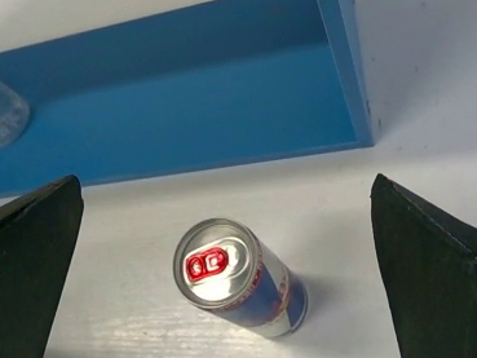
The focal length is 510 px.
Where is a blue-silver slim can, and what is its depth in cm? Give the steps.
Pixel: (239, 275)
Edge pixels: (223, 318), (261, 242)
Size in the image = √((261 − 223)² + (318 − 242)²) = 85 px
True size ≈ 4.8 cm
Distance from the camera = focal length × true size / size in the image = 510 × 4.8 / 85 = 28.8 cm
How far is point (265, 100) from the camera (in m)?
0.47
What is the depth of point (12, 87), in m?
0.60
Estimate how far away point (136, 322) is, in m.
0.42
